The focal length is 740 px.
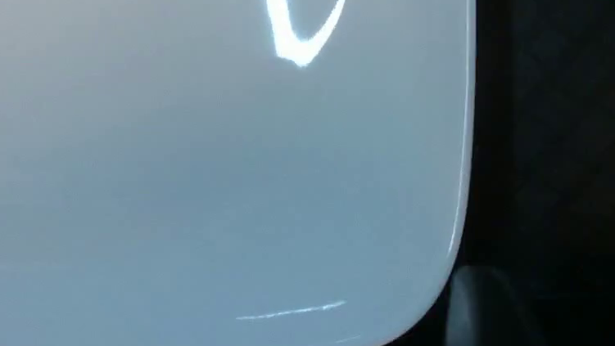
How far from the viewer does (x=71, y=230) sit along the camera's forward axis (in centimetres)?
20.1

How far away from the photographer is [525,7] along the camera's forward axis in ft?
0.53

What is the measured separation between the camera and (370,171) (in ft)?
0.56

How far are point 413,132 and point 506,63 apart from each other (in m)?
0.03

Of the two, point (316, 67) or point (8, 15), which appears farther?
point (8, 15)

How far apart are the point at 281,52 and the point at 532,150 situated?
63 mm

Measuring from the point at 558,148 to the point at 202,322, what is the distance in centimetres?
9.1

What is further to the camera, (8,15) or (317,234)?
(8,15)

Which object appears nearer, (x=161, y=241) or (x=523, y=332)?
(x=523, y=332)

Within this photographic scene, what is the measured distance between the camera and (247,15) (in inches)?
7.14

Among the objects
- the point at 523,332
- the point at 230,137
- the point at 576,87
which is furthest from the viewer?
the point at 230,137

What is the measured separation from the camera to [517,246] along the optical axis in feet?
0.55

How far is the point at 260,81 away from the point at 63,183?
6.3cm

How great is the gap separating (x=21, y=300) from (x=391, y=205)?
0.11 meters

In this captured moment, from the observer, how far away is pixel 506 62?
16.3 cm

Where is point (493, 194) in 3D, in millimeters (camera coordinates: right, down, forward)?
(41, 5, 165)

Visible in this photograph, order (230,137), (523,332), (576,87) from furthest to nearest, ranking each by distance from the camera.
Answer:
(230,137), (576,87), (523,332)

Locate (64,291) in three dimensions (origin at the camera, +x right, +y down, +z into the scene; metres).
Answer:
(-0.065, 0.032, 0.198)

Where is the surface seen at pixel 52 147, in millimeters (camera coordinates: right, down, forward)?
(-70, -7, 201)

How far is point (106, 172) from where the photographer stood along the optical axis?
0.646 ft

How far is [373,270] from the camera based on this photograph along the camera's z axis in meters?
0.17

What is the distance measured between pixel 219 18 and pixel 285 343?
8.1 centimetres

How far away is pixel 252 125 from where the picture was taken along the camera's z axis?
0.18 metres
